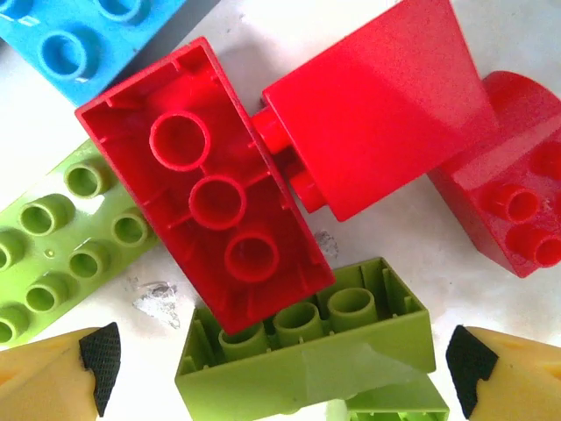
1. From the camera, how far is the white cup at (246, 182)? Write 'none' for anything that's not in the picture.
none
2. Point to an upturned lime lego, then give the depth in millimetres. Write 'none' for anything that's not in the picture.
(307, 352), 83 millimeters
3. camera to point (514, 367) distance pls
68 millimeters.
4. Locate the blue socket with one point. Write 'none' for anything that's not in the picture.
none
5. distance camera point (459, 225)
111 millimeters.
